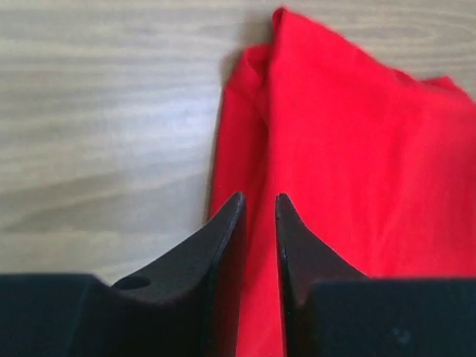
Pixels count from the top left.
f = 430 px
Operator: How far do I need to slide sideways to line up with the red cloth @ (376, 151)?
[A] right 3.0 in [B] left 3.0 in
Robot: [A]
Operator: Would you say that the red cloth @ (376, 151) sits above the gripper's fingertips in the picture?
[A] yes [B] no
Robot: [A]
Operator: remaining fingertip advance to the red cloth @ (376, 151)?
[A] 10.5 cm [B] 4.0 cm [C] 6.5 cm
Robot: [A]
